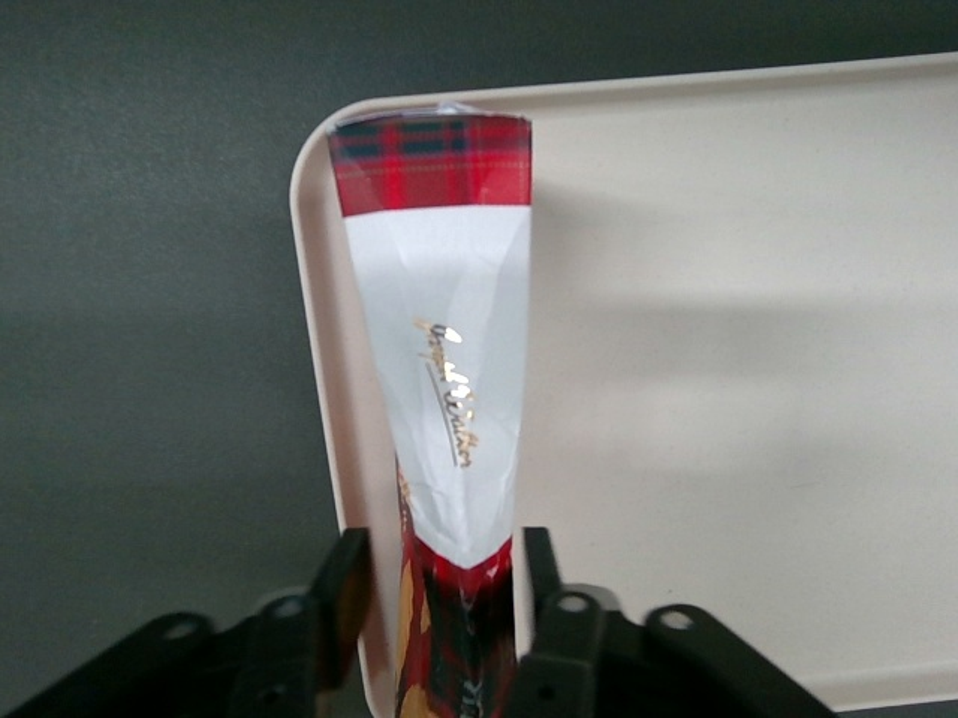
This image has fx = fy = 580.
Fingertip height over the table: 79 millimeters
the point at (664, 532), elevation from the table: 0 millimeters
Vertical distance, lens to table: 229 millimeters
